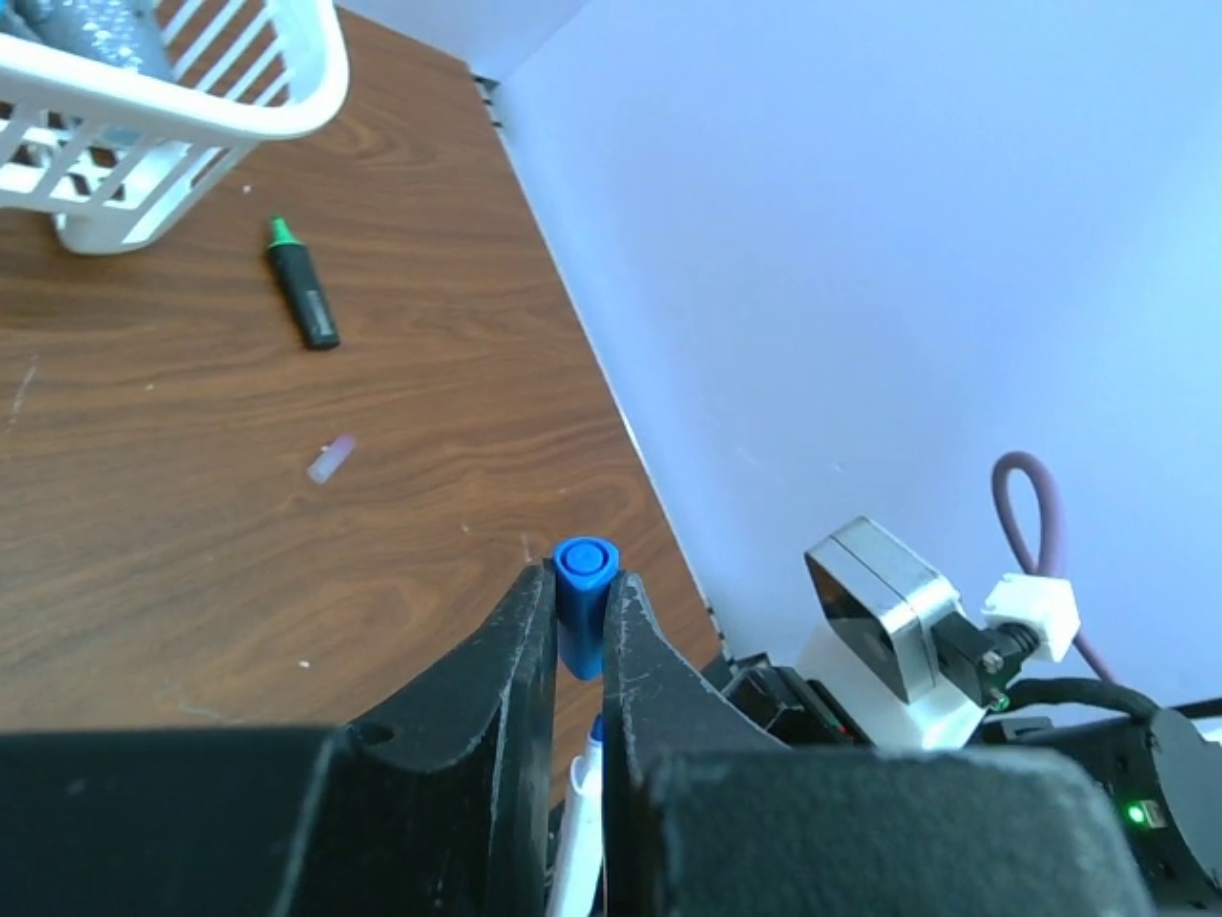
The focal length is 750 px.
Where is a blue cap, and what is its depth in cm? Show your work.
Location: (587, 562)
Endpoints: (585, 537), (585, 679)
Apparent span = 679 − 537 = 142 px
Physical span ≈ 2.8 cm
Distance from the camera = focal length × physical span ÷ apparent span = 750 × 2.8 ÷ 142 = 14.8 cm
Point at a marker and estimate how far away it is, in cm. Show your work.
Location: (287, 253)
Endpoints: (273, 218), (327, 349)
Apparent span = √((327 − 273)² + (349 − 218)²) = 142 px
Physical span ≈ 9.9 cm
Distance from the camera = focal length × physical span ÷ apparent span = 750 × 9.9 ÷ 142 = 52.3 cm
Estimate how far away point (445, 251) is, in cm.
66.5
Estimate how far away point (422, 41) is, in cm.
77.4
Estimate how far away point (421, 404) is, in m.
0.567
